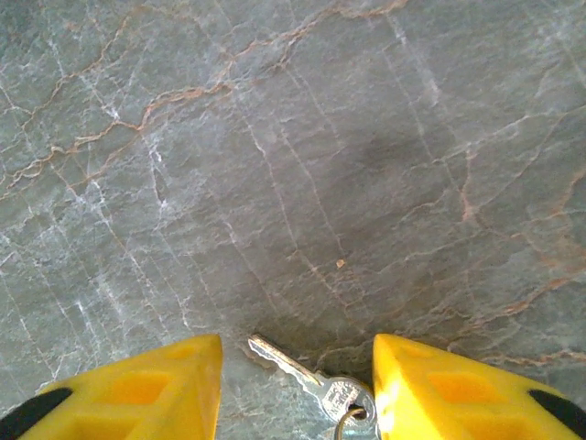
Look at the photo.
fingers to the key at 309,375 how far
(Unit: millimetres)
The gap is 10 mm.
